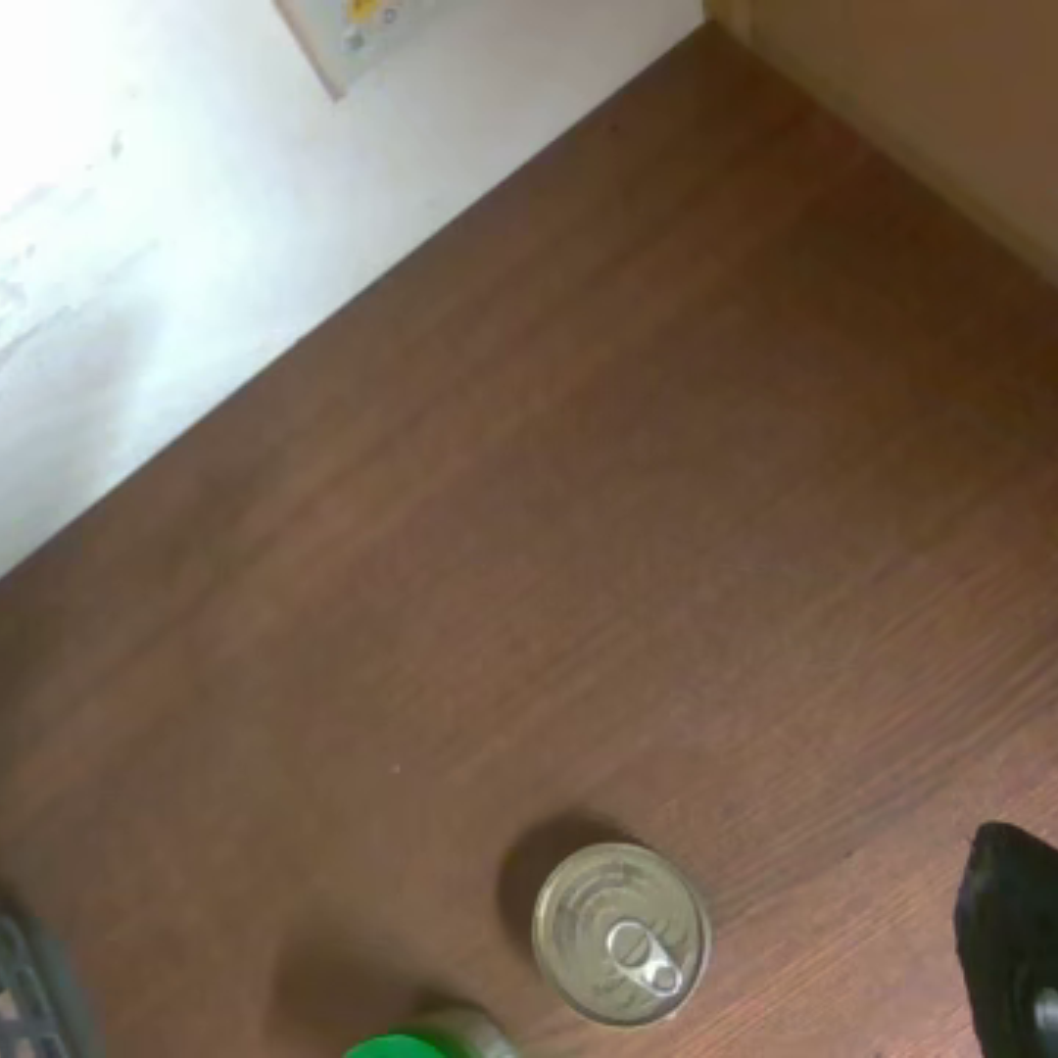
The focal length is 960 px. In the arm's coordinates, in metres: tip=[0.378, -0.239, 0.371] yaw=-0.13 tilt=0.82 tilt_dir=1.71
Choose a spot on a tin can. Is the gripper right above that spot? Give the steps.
Tin can: at (621, 924)
Where the gripper would land: (704, 881)
Offset right in the picture ≈ -0.035 m
Offset up in the picture ≈ -0.018 m
Picture right, in the arm's axes = (cos(yaw), sin(yaw)) = (cos(-0.13), sin(-0.13)) = (0.992, -0.130)
Picture up, in the arm's axes = (-sin(yaw), cos(yaw)) = (0.130, 0.992)
Move = offset right × picture right + offset up × picture up = -0.035 × (0.992, -0.130) + (-0.018) × (0.130, 0.992) = (-0.037, -0.013) m
New position = tip + move = (0.378, -0.239) + (-0.037, -0.013) = (0.341, -0.252) m
Length of the move = √((-0.037)² + (-0.013)²) = 0.039 m
Lined up (within 0.02 m)? 0.039 ≥ 0.02, so no
